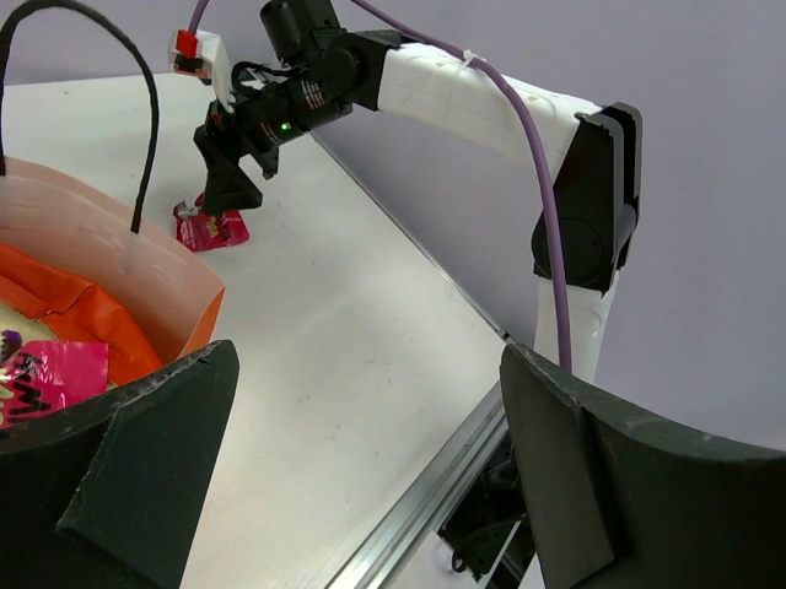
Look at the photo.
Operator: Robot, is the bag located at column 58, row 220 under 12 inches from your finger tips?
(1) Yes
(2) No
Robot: 1
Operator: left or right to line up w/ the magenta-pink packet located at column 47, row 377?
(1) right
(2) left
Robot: 2
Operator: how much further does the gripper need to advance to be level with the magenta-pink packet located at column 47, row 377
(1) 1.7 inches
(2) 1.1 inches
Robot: 2
